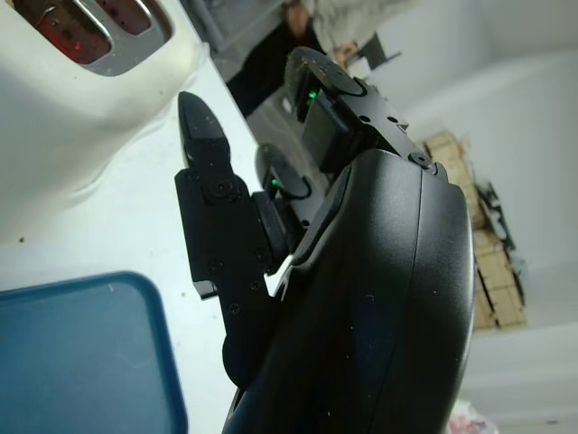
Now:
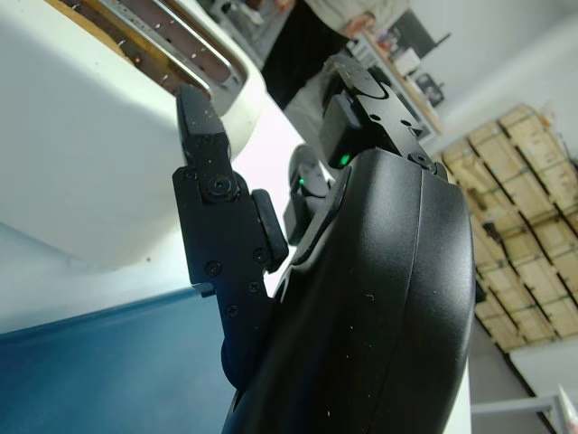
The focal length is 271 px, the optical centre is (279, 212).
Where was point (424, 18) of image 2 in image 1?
[381, 32]
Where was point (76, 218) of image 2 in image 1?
out of view
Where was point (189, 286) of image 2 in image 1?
[76, 275]
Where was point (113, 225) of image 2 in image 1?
out of view
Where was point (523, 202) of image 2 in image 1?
hidden
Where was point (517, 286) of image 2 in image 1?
hidden
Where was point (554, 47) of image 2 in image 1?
[482, 85]
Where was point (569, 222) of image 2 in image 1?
hidden
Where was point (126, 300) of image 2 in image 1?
out of view
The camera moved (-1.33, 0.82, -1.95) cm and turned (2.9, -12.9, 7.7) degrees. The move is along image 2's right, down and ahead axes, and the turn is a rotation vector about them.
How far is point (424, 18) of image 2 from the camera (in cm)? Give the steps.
Same point in image 1: (381, 32)
Lens distortion: small
Without the rotation = (381, 32) rotated by (-2.9, 12.9, -7.7) degrees = (425, 16)
Disparity in y = 16 − 18 = -2 px, too small to triangulate
Depth ≈ 260.1 cm
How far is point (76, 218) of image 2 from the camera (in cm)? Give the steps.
Same point in image 1: out of view, so can't triangulate
Depth ≈ 16.1 cm
